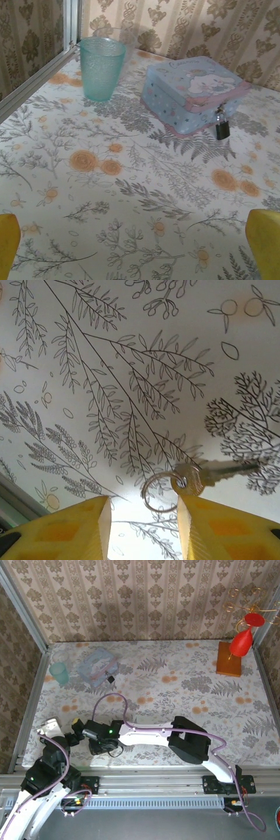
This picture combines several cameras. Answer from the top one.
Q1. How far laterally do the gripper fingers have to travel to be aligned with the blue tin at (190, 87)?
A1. About 4.0 inches to the right.

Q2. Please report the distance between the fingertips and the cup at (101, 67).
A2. 12.5 inches from the fingertips.

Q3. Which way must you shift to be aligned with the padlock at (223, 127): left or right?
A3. Easy: right.

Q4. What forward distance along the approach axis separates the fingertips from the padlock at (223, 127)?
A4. Estimated 12.3 inches.

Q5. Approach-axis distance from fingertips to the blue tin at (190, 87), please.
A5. That'd be 12.4 inches.

